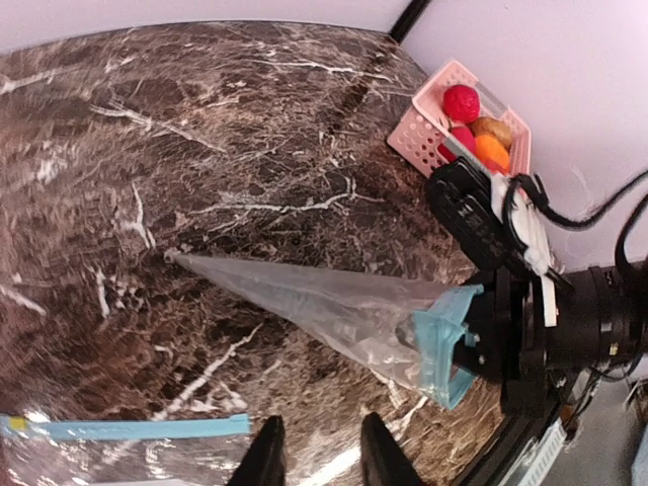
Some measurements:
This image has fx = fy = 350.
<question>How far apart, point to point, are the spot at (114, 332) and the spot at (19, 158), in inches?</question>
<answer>8.3 in</answer>
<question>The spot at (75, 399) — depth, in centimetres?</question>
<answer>19.9 cm</answer>
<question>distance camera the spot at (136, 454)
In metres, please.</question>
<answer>0.200 m</answer>
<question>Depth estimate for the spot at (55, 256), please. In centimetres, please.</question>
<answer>23.7 cm</answer>
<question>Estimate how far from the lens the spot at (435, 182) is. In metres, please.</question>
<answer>0.151 m</answer>
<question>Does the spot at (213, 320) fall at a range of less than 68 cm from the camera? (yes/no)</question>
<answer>yes</answer>
